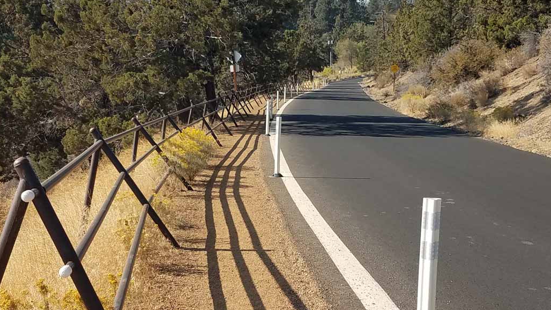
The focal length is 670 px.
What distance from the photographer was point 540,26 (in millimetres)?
32997

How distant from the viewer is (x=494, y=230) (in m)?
8.14

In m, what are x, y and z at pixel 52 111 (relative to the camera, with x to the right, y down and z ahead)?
(-9.98, -1.96, 30.14)

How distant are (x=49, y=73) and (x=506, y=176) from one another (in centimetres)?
2298

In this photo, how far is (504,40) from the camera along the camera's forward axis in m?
35.3

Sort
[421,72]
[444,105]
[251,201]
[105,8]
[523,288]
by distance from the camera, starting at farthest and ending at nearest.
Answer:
[421,72] > [444,105] > [105,8] > [251,201] > [523,288]

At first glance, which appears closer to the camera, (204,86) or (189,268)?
(189,268)

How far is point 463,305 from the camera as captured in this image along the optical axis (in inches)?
216

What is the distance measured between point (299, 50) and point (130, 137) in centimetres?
4434

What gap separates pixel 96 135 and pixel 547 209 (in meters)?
6.32

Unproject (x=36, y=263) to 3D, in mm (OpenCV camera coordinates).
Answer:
(-2126, 967, 5976)

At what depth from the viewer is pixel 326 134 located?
22.7 metres

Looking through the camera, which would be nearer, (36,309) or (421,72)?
(36,309)

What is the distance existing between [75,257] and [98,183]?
8.17 meters

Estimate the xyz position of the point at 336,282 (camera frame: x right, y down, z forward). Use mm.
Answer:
(563, 1168, 6154)

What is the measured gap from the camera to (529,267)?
6560 millimetres

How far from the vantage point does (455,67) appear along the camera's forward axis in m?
35.8

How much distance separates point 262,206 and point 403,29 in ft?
189

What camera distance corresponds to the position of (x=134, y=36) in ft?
80.0

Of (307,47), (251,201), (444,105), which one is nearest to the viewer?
(251,201)

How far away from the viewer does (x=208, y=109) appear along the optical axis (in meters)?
29.3

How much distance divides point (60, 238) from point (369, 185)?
889 centimetres

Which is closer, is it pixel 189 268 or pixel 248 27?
pixel 189 268
